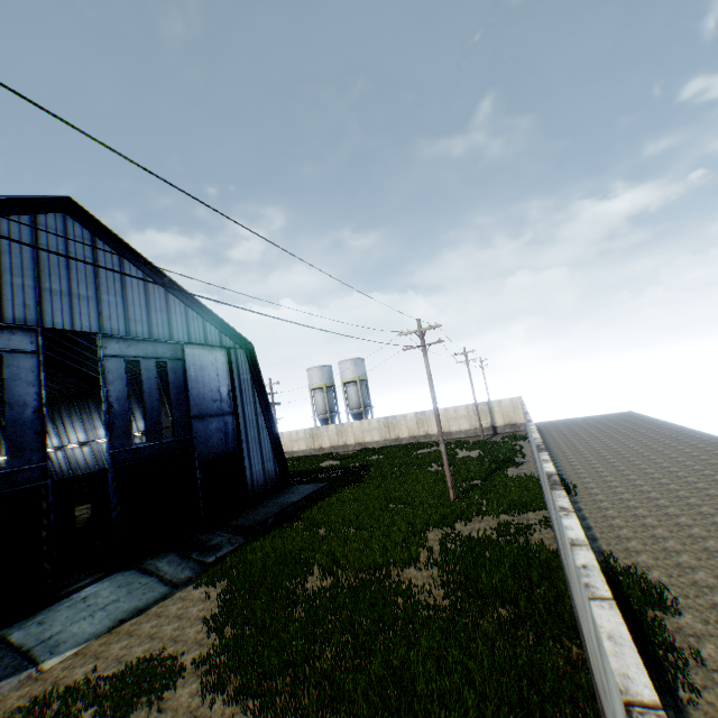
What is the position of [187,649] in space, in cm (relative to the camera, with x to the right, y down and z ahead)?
(-486, 824, 1020)

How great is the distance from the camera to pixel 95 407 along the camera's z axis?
111 feet

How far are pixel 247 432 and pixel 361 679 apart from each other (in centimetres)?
1882

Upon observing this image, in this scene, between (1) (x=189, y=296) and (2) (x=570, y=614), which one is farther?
(1) (x=189, y=296)

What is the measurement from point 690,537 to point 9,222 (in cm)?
2750

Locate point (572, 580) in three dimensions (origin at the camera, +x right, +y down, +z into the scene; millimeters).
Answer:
(3595, 3727, 6039)

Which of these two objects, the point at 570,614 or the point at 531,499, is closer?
the point at 570,614

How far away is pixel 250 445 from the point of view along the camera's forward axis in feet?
81.0

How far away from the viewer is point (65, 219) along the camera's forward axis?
16609 millimetres

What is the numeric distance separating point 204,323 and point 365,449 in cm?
2667

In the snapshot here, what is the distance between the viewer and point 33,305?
1476 centimetres

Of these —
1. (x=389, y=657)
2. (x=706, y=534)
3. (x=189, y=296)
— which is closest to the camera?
(x=389, y=657)

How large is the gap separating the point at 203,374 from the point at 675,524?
23.3m

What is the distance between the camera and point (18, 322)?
46.6 ft

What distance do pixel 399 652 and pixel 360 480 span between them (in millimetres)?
19469

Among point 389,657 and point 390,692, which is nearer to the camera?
point 390,692

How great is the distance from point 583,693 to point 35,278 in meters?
21.7

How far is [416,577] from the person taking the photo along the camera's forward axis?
39.4ft

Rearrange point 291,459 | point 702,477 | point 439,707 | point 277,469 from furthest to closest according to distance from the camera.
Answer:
point 291,459, point 277,469, point 702,477, point 439,707

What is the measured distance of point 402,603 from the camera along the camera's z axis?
10.5 meters

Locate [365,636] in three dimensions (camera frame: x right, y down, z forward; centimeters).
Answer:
(16, 705, 912)

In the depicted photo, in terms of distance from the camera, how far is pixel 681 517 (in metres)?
13.0

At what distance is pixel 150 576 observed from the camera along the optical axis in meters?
14.9
